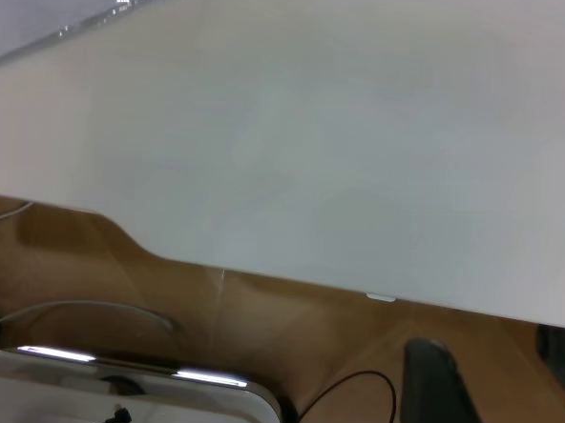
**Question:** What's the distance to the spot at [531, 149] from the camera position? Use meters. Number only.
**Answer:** 0.431

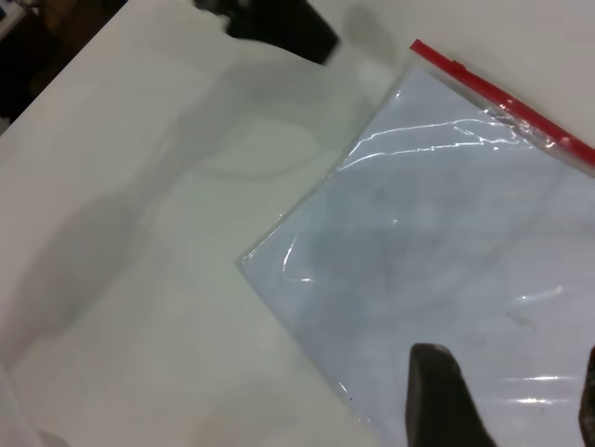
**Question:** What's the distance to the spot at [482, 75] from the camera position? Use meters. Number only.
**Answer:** 0.440

